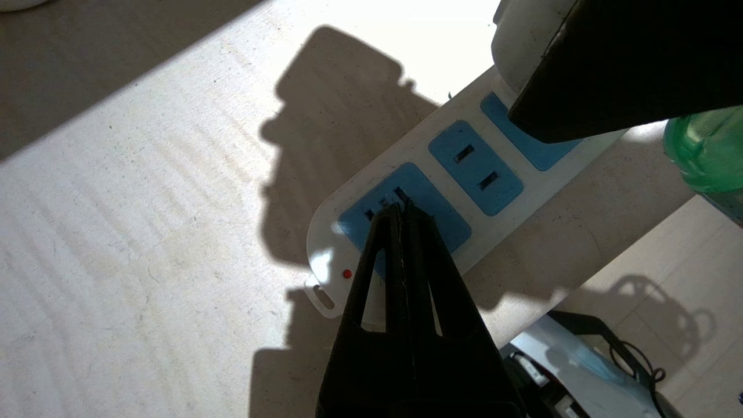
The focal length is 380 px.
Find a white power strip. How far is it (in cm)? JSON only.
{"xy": [334, 253], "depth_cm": 15.6}
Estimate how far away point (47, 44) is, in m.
0.188
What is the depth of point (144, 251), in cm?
17.5
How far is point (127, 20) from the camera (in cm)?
18.9
